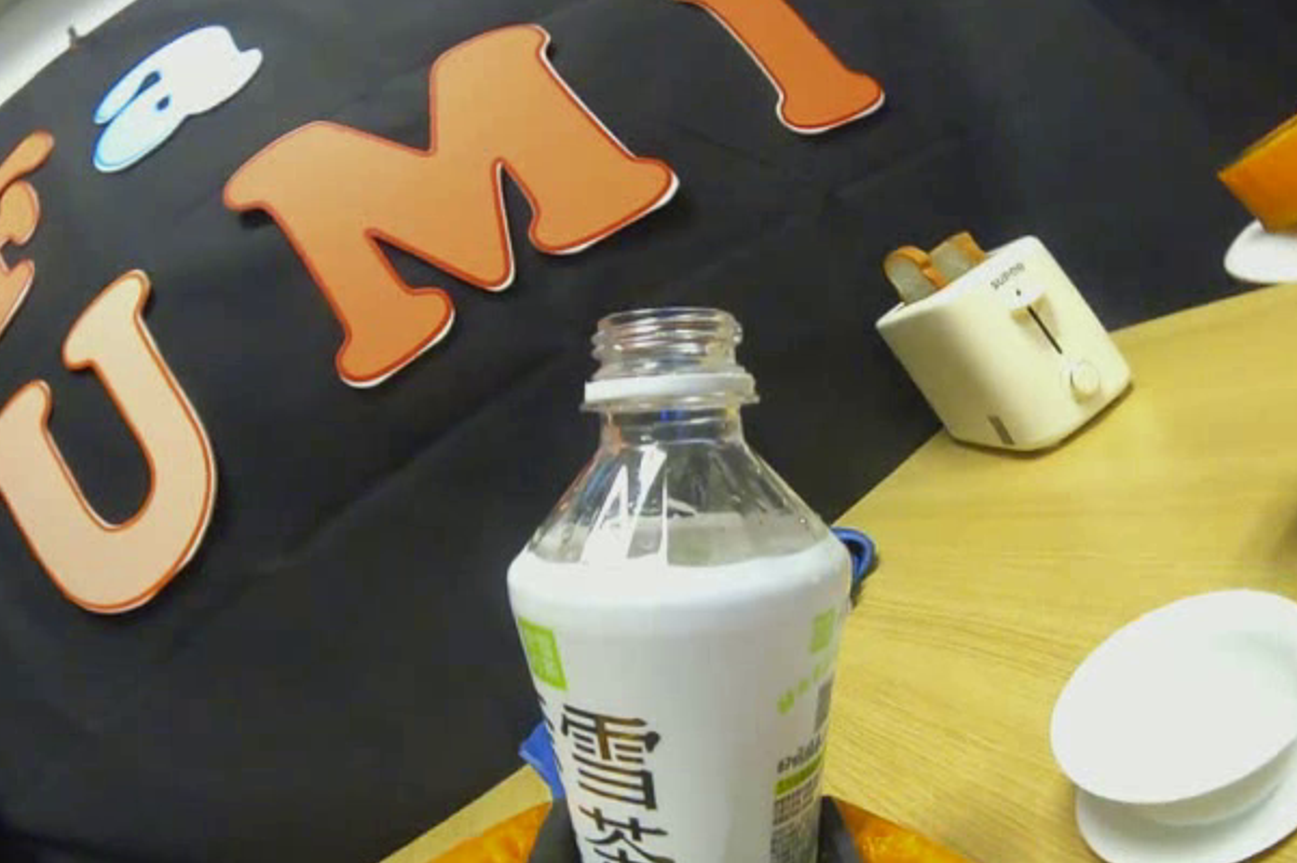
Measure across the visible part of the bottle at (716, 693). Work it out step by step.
True size ≈ 4.5 cm
Opposite edges: (550, 730), (835, 667)
Apparent size = √((835 - 550)² + (730 - 667)²) = 292 px
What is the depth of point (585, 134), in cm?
54.7
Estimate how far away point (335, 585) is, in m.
0.55
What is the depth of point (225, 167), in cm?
46.9
